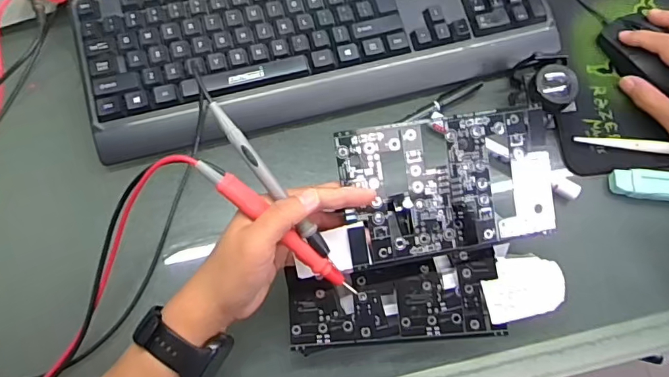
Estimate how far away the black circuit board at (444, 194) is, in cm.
38.3
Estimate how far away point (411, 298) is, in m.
0.39
